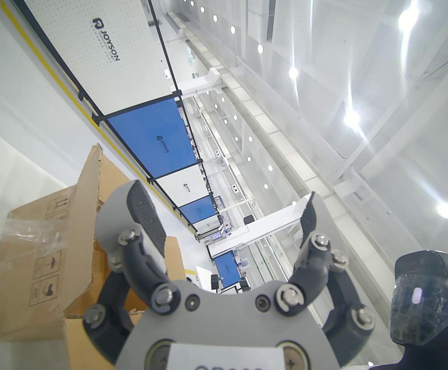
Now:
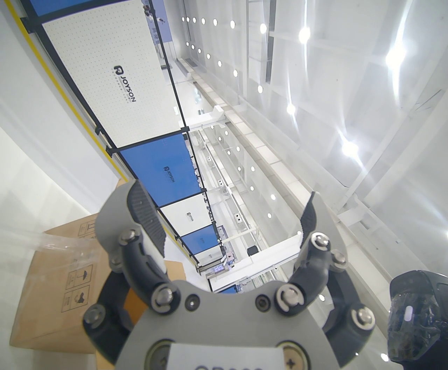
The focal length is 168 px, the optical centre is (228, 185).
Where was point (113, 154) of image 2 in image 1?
[101, 122]
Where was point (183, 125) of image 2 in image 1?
[175, 89]
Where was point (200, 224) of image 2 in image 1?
[197, 195]
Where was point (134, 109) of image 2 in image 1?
[119, 70]
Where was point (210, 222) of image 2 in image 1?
[207, 193]
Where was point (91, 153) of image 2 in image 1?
[75, 121]
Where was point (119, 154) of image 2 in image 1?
[107, 122]
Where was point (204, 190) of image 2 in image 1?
[200, 160]
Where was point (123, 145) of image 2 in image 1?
[111, 112]
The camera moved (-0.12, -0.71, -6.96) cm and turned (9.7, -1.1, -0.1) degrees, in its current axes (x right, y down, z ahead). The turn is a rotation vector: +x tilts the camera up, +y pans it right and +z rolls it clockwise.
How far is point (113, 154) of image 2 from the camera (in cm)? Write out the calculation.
Same point in image 1: (101, 122)
Lens distortion: too large to triangulate
Depth by eye ≈ 238.7 cm
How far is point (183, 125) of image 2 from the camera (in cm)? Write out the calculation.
Same point in image 1: (175, 89)
Lens distortion: small
With the camera's turn undone = (175, 89) rotated by (-9.7, 1.1, 0.1) degrees = (183, 124)
Shift in y = 124 − 125 = -1 px, too small to triangulate
Depth by eye ≈ 248.0 cm
